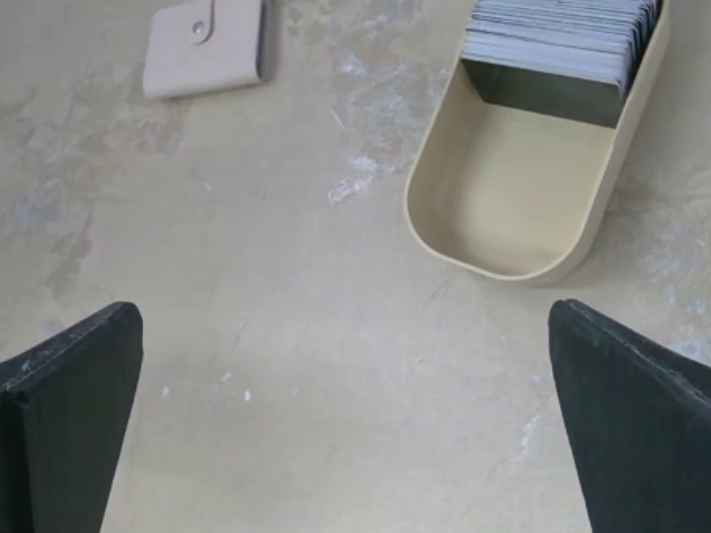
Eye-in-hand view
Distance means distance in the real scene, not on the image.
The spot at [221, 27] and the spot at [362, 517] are 356 millimeters apart.
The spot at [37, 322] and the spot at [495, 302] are 386 millimeters apart.
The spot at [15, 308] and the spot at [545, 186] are 450 millimeters apart.
